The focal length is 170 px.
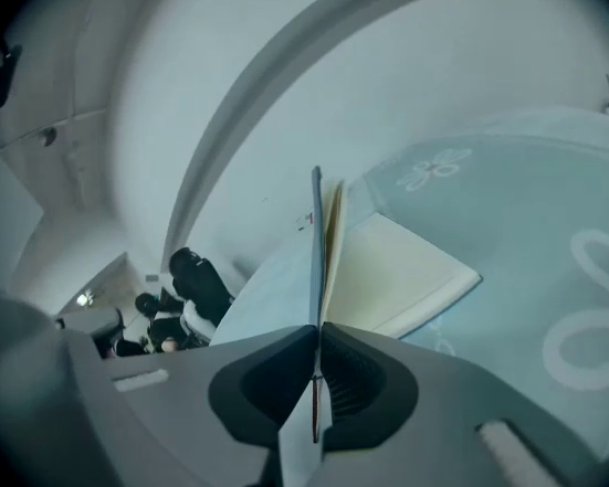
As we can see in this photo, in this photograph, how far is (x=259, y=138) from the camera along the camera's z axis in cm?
83.3

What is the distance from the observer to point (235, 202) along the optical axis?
1124 mm

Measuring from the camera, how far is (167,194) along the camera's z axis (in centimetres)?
111.1

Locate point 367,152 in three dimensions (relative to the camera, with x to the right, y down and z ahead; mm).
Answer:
(290, -430, 700)

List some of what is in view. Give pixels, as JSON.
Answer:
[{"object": "cream pages", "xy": [396, 267]}, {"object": "cover", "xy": [316, 245]}]

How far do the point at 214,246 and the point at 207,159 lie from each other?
2.593 feet

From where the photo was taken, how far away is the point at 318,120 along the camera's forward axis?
693mm

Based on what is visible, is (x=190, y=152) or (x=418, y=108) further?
(x=190, y=152)

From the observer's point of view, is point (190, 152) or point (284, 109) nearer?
point (284, 109)

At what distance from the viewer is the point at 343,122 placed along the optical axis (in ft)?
2.170

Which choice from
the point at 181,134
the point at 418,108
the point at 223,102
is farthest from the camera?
the point at 181,134

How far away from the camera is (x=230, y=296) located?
1284 millimetres

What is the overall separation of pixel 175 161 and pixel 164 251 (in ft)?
4.080

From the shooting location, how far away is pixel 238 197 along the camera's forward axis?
1094 millimetres

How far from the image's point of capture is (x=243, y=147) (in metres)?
0.889

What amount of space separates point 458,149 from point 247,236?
4.217ft

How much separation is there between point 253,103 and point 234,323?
101.4cm

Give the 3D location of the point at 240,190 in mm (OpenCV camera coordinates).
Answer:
(-426, -350, 1057)
